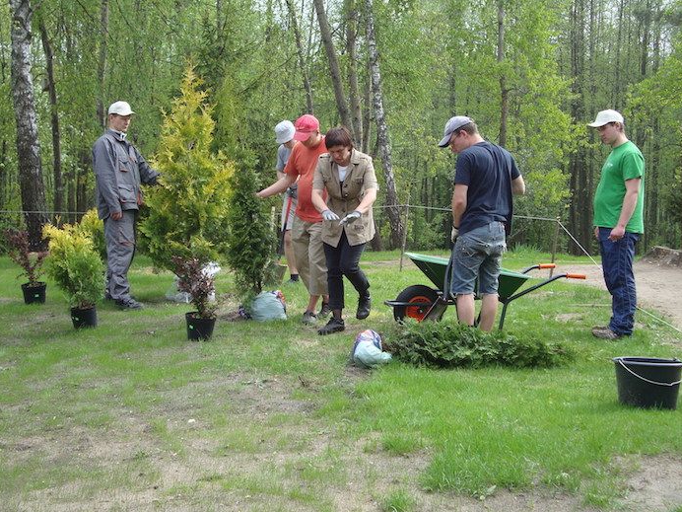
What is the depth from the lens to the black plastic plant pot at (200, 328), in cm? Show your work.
Edge pixels: (185, 320), (216, 320)
True size parallel to the image plane ≈ 24.5 cm
Size in the image = 216 - 185 = 31 px
Focal length ≈ 740 px
Depth = focal length · true size / size in the image = 740 · 24.5 / 31 = 584.8 cm
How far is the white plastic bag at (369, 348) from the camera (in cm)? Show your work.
Edge pixels: (351, 355), (391, 355)
True size parallel to the image plane ≈ 27.2 cm
Size in the image = 391 - 351 = 40 px
Depth = focal length · true size / size in the image = 740 · 27.2 / 40 = 503.2 cm
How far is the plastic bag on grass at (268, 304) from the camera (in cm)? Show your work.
Edge pixels: (249, 307), (286, 307)
True size parallel to the image plane ≈ 33.5 cm
Size in the image = 286 - 249 = 37 px
Depth = focal length · true size / size in the image = 740 · 33.5 / 37 = 670.0 cm
